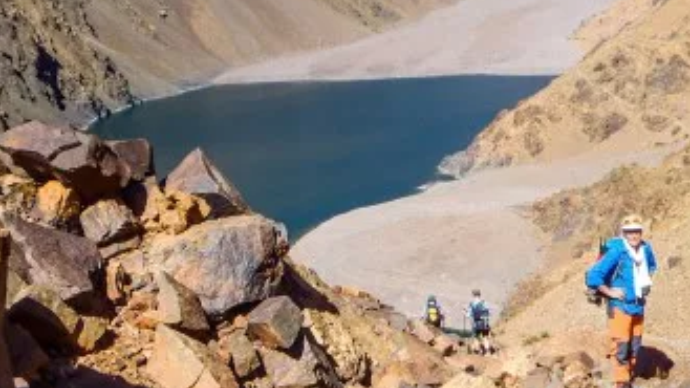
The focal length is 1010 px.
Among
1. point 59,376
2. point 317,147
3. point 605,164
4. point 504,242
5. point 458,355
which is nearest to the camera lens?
point 59,376

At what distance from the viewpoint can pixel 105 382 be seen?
6.65 meters

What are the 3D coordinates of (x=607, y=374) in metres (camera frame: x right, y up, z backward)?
(2.98, -2.05, -11.41)

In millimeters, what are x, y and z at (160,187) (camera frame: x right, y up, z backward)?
(-1878, 71, -10585)

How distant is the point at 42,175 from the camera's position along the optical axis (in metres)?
9.56

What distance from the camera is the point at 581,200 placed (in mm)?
41761

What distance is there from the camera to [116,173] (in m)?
9.86

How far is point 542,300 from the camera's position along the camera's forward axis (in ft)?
79.1

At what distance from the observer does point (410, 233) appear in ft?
149

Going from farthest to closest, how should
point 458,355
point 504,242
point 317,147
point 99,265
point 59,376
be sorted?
point 317,147
point 504,242
point 458,355
point 99,265
point 59,376

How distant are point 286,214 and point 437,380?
47176 mm

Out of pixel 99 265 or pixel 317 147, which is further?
pixel 317 147

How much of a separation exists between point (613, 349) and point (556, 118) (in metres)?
50.1

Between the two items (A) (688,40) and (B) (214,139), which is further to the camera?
(B) (214,139)

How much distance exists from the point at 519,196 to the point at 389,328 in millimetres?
40881

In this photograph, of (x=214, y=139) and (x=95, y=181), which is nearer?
(x=95, y=181)

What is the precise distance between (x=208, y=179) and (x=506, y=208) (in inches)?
1462

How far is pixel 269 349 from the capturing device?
847 cm

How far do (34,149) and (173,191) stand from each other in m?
1.48

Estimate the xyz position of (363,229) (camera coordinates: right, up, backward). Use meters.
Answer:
(0.92, -1.68, -48.16)

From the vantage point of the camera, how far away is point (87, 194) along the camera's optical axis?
9.75 metres

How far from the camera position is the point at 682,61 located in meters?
57.1

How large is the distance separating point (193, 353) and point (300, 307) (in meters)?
2.56
